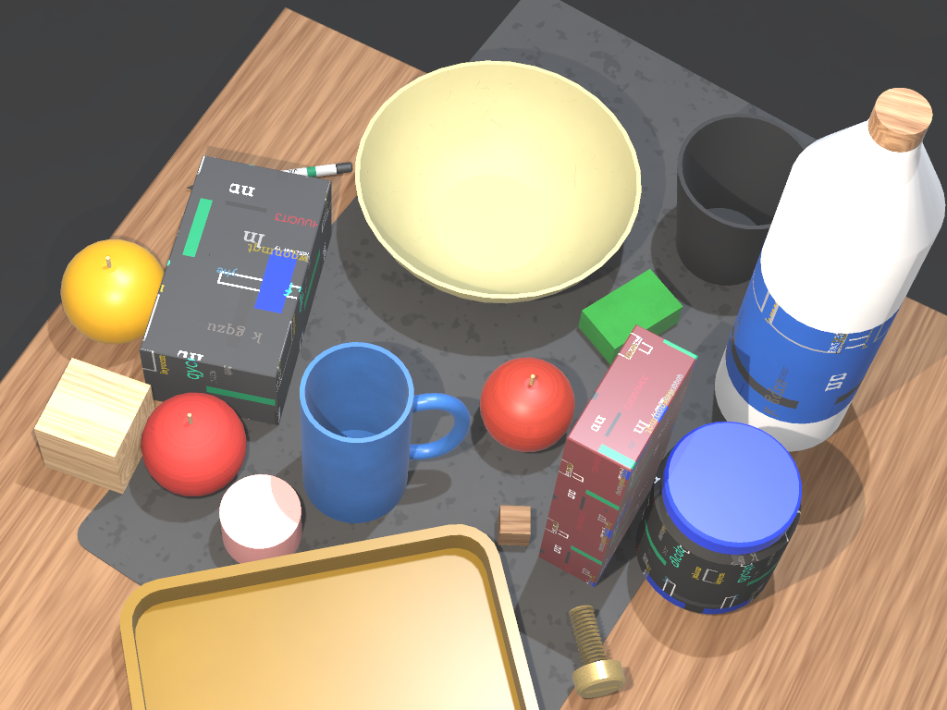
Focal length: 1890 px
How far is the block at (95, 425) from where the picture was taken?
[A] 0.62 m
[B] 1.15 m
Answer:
[B] 1.15 m
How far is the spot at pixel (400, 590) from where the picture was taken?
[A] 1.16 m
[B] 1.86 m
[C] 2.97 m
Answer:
[A] 1.16 m
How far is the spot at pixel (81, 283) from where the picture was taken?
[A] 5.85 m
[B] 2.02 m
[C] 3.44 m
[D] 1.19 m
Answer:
[D] 1.19 m
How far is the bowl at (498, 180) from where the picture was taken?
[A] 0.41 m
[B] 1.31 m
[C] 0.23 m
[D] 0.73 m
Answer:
[B] 1.31 m
